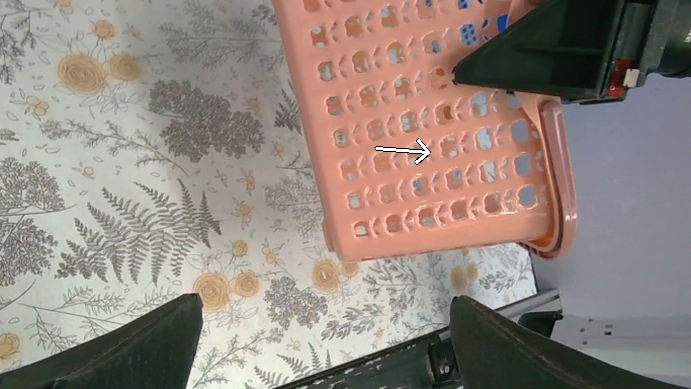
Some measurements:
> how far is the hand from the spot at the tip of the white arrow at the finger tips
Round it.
18cm.
